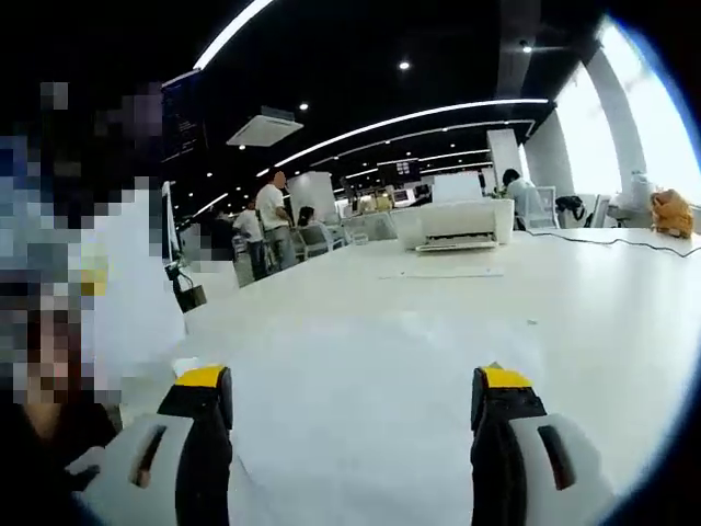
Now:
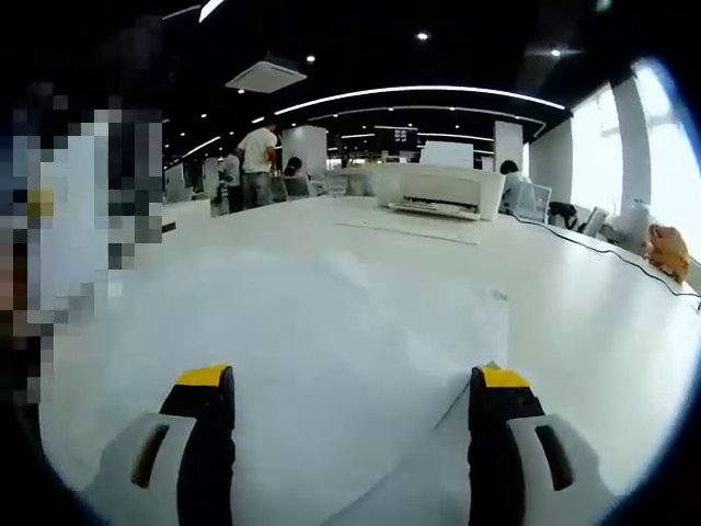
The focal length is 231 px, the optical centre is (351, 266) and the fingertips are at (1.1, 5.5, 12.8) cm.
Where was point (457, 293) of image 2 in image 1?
[495, 330]
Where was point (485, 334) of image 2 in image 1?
[523, 365]
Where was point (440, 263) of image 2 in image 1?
[478, 302]
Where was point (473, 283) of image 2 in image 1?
[507, 316]
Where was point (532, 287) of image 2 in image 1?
[555, 305]
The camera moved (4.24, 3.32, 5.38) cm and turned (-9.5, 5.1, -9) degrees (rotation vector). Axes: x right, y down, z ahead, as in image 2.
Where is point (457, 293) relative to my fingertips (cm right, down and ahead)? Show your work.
Same point in image 1: (495, 330)
Lens distortion: too large to triangulate
Estimated depth ≈ 19.8 cm
Right of the camera ≈ 9.9 cm
Down from the camera ≈ 2.5 cm
Offset = (right, down, depth) − fingertips = (9.9, 2.5, 19.8) − (1.1, 5.5, 12.8) = (8.8, -3.0, 7.0) cm
If I closed now, would that point be between the fingertips? no
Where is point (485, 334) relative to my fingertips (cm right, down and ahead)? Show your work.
Same point in image 1: (523, 365)
Lens distortion: too large to triangulate
Estimated depth ≈ 14.0 cm
Right of the camera ≈ 9.6 cm
Down from the camera ≈ 4.9 cm
Offset = (right, down, depth) − fingertips = (9.6, 4.9, 14.0) − (1.1, 5.5, 12.8) = (8.5, -0.6, 1.2) cm
If I closed now, would that point be between the fingertips? no
